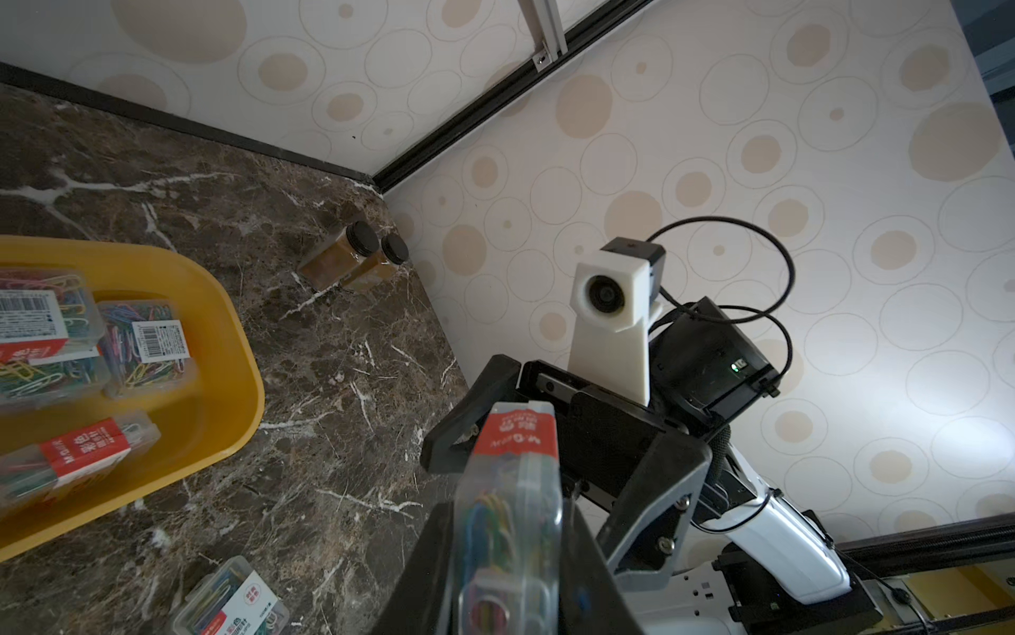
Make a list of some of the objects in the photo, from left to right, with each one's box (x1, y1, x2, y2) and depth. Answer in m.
yellow plastic tray: [0, 235, 264, 561], 0.308 m
spice jar: [298, 221, 380, 292], 0.452 m
spice jar: [340, 233, 409, 293], 0.511 m

